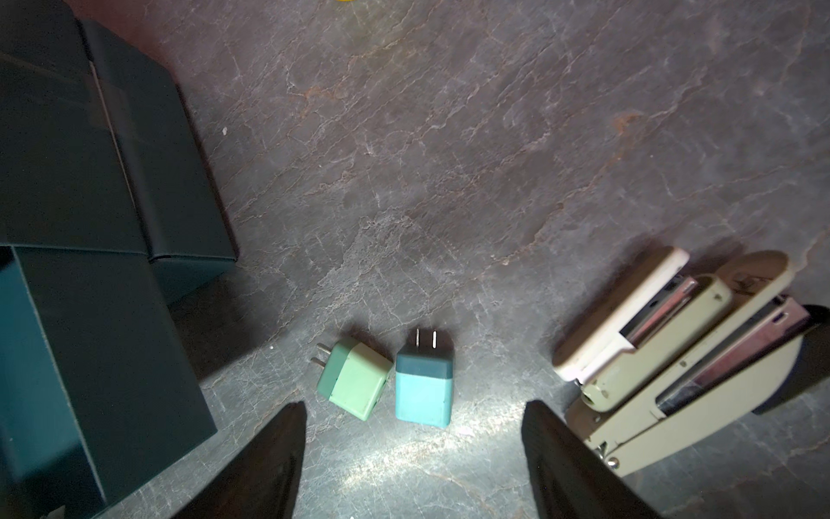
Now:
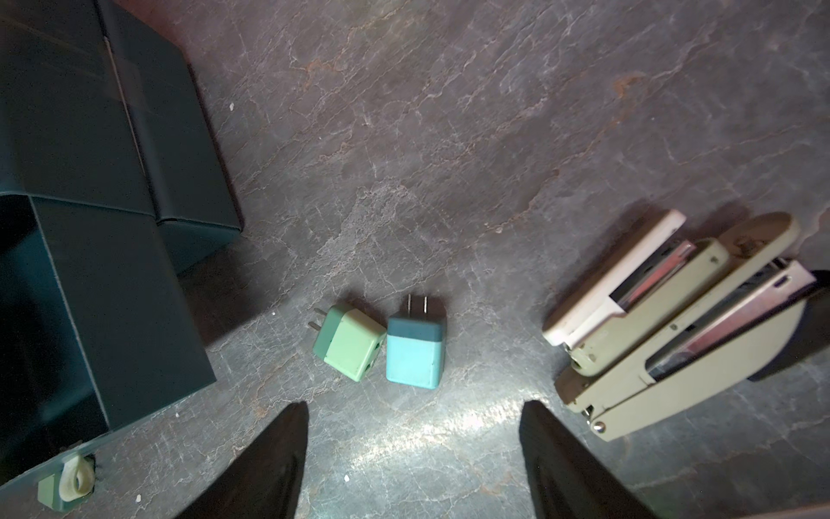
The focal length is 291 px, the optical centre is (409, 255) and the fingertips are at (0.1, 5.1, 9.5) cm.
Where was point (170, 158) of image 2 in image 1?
[161, 189]
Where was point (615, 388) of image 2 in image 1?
[628, 424]
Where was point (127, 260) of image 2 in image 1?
[119, 308]
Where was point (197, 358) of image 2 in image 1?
[196, 409]
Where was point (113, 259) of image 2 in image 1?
[104, 309]
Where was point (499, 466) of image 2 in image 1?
[510, 501]
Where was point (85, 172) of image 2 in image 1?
[72, 214]
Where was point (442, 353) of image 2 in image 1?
[452, 389]
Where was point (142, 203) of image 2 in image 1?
[133, 241]
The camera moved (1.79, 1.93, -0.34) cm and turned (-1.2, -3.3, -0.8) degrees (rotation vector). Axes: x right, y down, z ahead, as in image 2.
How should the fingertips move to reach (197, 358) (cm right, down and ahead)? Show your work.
In image 1: (196, 409)
Lens distortion: small, but non-square pixels can throw off triangulation
Estimated depth ≈ 19.1 cm
Right of the camera ≈ -14.0 cm
Down from the camera ≈ 6.4 cm
From the fingertips = (right, down, depth) - fingertips = (-14.0, 6.4, 19.1) - (0.1, 5.1, 9.5) = (-14.1, 1.3, 9.6) cm
Between the fingers? no
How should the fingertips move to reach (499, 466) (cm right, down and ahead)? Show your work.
In image 1: (510, 501)
Lens distortion: small
Without the rotation = (510, 501) rotated by (1.2, 3.3, 0.8) degrees = (524, 497)
Shift in y = 497 - 466 = 31 px
Pixels from centre = 497 - 255 = 242 px
Depth = (focal length · move down - pixels from centre · move ahead) / shift = (291 · 1.93 - 242 · (-0.34)) / 31 = (561.63 - (-82.28)) / 31 = 643.91 / 31 = 20.8 cm
Right of the camera ≈ 6.4 cm
Down from the camera ≈ 14.1 cm
From the fingertips = (right, down, depth) - fingertips = (6.4, 14.1, 20.8) - (0.1, 5.1, 9.5) = (6.3, 9.0, 11.3) cm
Between the fingers? no
